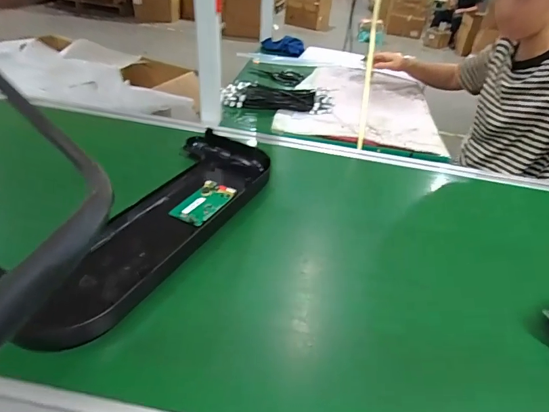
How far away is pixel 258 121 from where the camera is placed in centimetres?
96.4

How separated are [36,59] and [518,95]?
1.500m

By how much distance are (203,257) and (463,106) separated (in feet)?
3.662

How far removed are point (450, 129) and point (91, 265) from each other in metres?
1.241

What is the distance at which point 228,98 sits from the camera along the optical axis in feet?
3.392

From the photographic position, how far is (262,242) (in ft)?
2.040

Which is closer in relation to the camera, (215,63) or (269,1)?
(215,63)

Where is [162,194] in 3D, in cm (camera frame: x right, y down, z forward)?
(-19.2, -2.1, 68.9)

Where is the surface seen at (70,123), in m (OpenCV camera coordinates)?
(-0.402, -0.162, 0.797)

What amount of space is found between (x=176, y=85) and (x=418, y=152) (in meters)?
1.942

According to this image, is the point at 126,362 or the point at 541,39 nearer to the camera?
the point at 126,362

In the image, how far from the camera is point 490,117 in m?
1.066

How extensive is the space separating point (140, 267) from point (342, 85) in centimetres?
85.5

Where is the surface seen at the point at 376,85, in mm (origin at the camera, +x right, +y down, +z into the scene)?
(323, -382, 1215)

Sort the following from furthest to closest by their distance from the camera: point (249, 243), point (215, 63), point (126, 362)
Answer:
point (215, 63)
point (249, 243)
point (126, 362)

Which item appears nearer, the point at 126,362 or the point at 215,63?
the point at 126,362

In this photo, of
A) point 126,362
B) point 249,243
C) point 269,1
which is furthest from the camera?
point 269,1

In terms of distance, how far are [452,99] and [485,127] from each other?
0.250 metres

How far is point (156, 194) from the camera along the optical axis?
26.90 inches

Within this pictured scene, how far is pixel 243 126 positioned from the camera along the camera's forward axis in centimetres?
95.0

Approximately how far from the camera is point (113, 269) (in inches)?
21.51

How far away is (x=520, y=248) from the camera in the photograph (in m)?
0.710

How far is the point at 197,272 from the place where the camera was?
53.8cm
